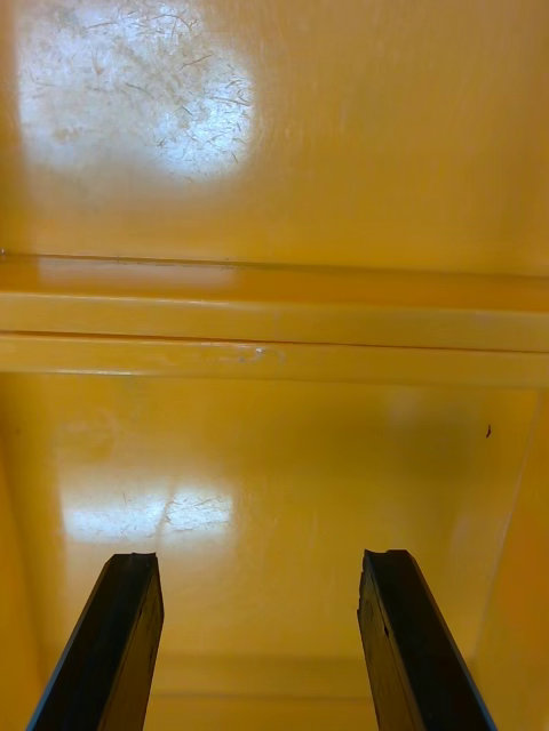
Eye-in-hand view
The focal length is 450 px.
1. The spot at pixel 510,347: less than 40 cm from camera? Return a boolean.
true
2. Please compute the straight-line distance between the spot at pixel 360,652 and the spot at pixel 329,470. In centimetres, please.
around 14.8 cm
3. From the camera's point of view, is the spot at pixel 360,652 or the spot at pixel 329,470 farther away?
the spot at pixel 360,652
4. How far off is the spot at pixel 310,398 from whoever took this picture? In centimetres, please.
around 24.5 cm
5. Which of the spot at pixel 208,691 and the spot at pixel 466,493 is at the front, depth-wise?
the spot at pixel 466,493
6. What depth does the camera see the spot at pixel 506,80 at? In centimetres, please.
around 19.6 cm
